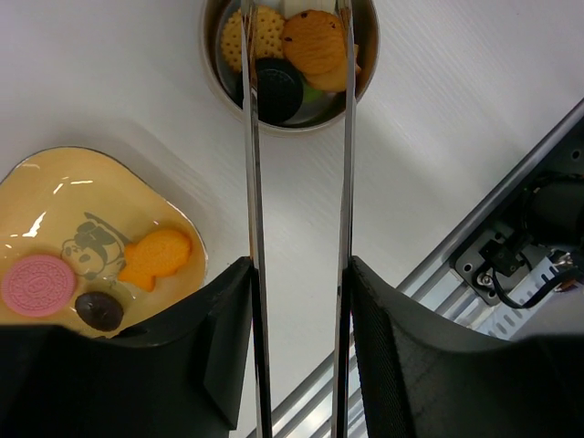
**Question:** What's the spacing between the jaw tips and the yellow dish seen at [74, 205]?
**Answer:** 20.4cm

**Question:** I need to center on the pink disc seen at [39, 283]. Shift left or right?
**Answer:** Left

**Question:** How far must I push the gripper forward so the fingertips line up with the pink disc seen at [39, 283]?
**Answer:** 4.7cm

